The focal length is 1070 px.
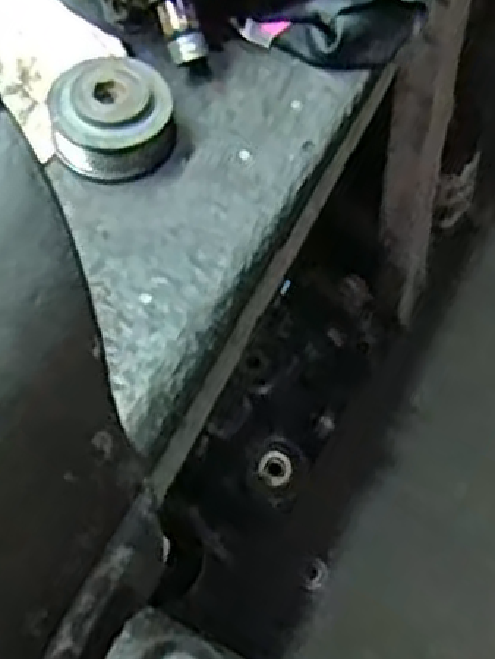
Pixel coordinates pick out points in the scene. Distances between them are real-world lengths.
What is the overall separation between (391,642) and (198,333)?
2.793 feet

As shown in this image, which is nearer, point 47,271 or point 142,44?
point 47,271

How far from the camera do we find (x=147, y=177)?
60.0 cm

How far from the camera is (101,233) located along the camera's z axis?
582mm

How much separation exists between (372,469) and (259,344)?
262 millimetres

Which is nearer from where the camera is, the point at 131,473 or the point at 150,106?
the point at 131,473

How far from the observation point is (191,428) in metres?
0.605

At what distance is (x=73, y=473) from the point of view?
30.8 centimetres

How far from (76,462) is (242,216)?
11.77 inches

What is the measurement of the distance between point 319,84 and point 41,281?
374 mm

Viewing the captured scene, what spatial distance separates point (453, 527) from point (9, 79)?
36.07 inches

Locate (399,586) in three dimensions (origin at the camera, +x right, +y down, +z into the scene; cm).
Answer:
(18.0, 30.0, 132.6)

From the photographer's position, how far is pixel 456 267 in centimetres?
148.4

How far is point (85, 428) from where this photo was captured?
1.008 feet

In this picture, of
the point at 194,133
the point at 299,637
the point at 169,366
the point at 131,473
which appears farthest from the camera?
the point at 299,637

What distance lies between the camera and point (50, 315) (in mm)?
291

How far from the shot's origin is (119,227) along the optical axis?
0.584 meters

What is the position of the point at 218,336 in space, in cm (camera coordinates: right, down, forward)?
(-1.5, 0.3, 55.9)

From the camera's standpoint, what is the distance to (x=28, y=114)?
618mm

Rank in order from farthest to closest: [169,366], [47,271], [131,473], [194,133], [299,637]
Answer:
[299,637] → [194,133] → [169,366] → [131,473] → [47,271]

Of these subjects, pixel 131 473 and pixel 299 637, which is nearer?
pixel 131 473

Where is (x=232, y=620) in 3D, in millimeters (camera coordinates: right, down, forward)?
(-17, 327, 1284)

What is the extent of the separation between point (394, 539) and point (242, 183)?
0.844 metres
